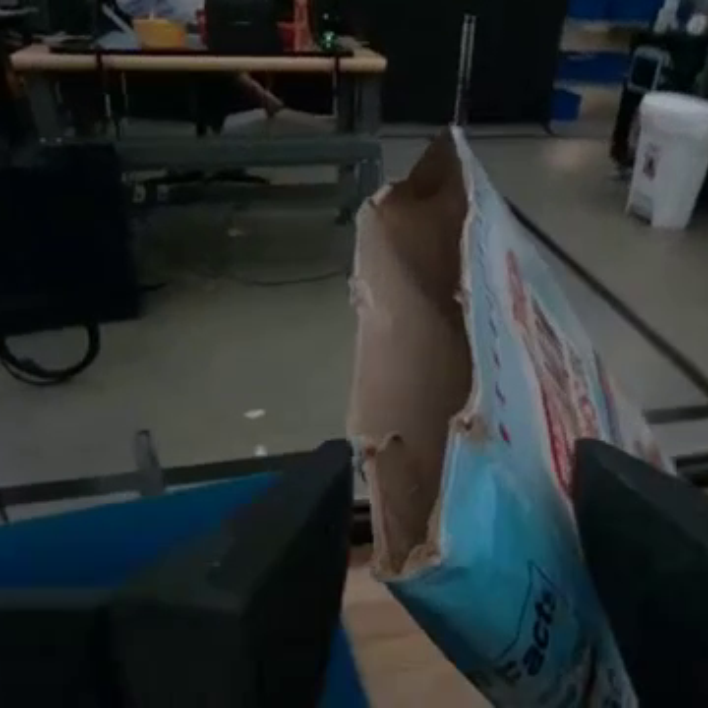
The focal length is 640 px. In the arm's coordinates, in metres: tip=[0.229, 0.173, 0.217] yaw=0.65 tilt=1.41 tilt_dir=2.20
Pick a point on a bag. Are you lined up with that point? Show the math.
Bag: pixel (467, 453)
Spot straight below the gripper: (472, 470)
Gap right in the image ≈ -0.004 m
Gap up in the image ≈ -0.014 m (measured in the arm's xy plane; from this camera angle, the point appears above the landing spot)
Image right, in the arm's axes = (cos(yaw), sin(yaw)) = (cos(0.65), sin(0.65)) = (0.796, 0.605)
Image up, in the arm's axes = (-sin(yaw), cos(yaw)) = (-0.605, 0.796)
Move = gap right × image right + gap up × image up = -0.004 × (0.796, 0.605) + (-0.014) × (-0.605, 0.796) = (0.005, -0.014) m
New position = tip + move = (0.229, 0.173) + (0.005, -0.014) = (0.234, 0.159) m
Length of the move = √(0.005² + (-0.014)²) = 0.015 m
Lined up (within 0.02 m)? 0.015 < 0.02, so yes
